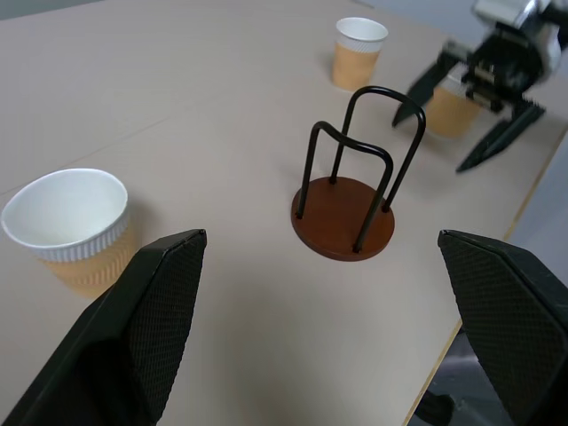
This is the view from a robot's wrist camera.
<question>More than 4 centimetres wide: is that true of the cup near 350,67?</question>
<answer>Yes</answer>
<question>Next: overall length of the cup near 350,67. No need to be exact. Don't use digits.</question>
<answer>Ten centimetres</answer>
<question>What's the length of the vector from the cup near 350,67 to the holder near 326,224? No need to be exact. Don't use digits.</question>
<answer>Twenty-seven centimetres</answer>
<question>Say the depth of the cup near 350,67. No need to be exact. Don't use digits.</question>
<answer>Forty-eight centimetres</answer>
